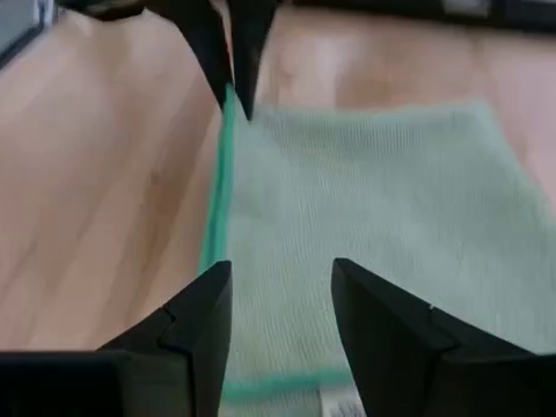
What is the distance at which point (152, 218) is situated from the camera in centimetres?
21.2

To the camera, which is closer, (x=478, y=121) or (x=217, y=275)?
(x=217, y=275)

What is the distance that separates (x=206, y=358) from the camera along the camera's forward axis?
0.069m

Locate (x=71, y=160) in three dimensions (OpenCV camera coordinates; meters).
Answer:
(-0.135, -0.031, 0.234)

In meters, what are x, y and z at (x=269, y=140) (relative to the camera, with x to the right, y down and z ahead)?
(-0.007, -0.048, 0.269)

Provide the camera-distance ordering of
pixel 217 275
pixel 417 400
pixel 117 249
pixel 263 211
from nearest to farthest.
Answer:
1. pixel 417 400
2. pixel 217 275
3. pixel 117 249
4. pixel 263 211

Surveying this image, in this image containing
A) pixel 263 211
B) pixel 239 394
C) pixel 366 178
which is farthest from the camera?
pixel 366 178

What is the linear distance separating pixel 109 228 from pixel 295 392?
12.9 centimetres

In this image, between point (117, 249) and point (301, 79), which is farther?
point (301, 79)

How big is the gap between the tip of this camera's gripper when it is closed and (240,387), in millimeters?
78

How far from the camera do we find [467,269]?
216mm

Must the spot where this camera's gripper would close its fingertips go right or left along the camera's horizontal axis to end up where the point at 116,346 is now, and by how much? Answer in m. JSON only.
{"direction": "left", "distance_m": 0.026}

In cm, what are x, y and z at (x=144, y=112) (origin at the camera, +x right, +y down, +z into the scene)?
(-10.1, -7.2, 27.5)

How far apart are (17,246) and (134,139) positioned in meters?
0.102

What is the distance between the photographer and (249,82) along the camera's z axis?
8.55 inches

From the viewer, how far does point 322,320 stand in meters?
0.185

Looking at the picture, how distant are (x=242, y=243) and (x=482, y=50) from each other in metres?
0.351

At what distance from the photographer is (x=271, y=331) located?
0.177 m

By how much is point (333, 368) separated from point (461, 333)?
115mm

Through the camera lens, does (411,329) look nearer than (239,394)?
Yes

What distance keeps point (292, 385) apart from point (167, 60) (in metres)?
0.285

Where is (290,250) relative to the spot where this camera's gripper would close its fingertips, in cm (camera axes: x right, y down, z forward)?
(0.5, 0.4, 10.0)

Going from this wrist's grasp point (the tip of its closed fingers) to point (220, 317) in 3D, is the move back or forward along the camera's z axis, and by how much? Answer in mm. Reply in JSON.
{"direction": "back", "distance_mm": 29}

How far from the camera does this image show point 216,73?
0.697ft

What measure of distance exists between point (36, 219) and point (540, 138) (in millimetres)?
361

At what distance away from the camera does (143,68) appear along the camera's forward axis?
315 mm

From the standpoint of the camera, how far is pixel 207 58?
0.681 ft
